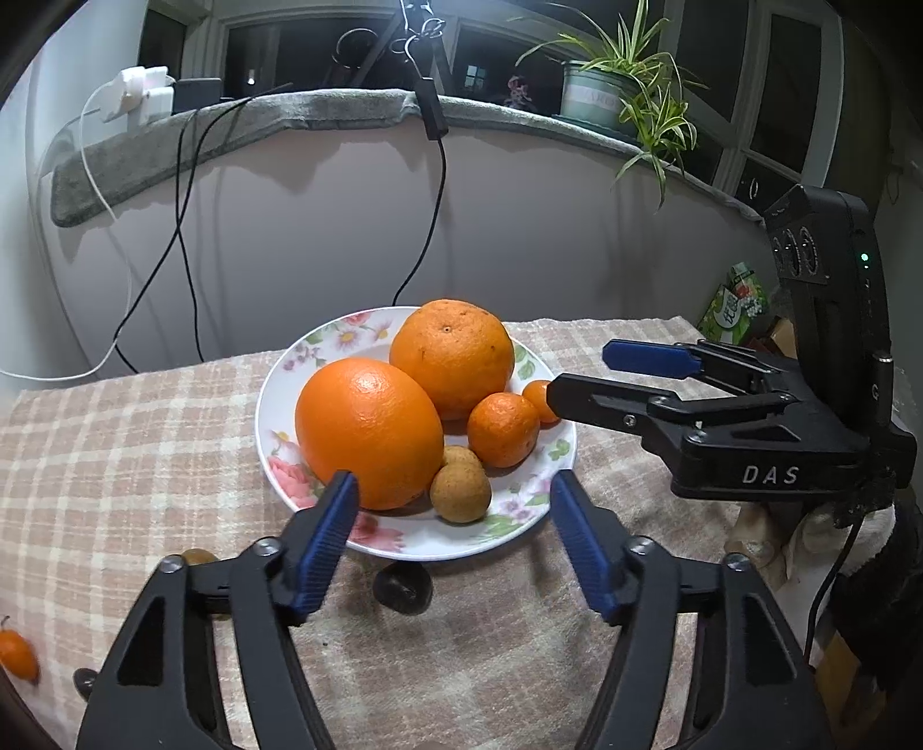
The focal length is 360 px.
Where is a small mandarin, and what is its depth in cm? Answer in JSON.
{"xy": [502, 427], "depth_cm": 17.0}
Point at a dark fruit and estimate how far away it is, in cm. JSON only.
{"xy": [402, 589], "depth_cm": 13.0}
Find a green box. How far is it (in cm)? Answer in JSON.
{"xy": [733, 303], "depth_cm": 59.5}
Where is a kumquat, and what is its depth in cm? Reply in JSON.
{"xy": [537, 398], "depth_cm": 19.0}
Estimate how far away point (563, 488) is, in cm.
10.2
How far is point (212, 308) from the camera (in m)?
0.345
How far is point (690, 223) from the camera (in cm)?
48.0
